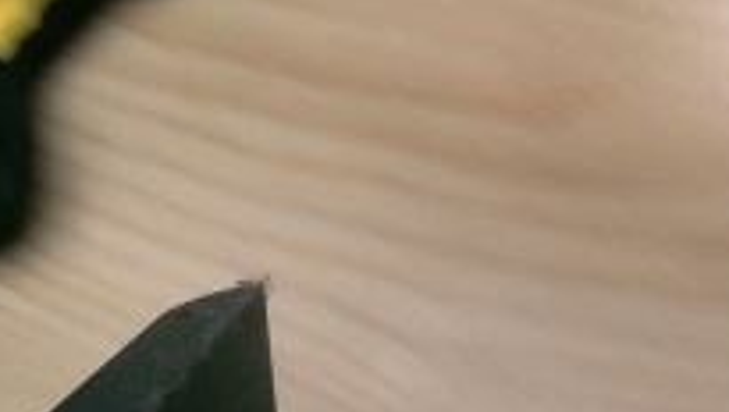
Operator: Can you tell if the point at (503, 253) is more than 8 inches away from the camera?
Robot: no
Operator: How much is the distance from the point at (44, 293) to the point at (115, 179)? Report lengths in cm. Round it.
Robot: It's about 3 centimetres.
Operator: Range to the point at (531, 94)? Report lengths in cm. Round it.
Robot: It's 16 centimetres away.
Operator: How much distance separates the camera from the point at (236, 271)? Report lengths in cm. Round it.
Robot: It's roughly 15 centimetres from the lens.
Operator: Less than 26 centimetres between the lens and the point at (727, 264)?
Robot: yes
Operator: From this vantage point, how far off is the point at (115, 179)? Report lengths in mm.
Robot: 167 millimetres, roughly.
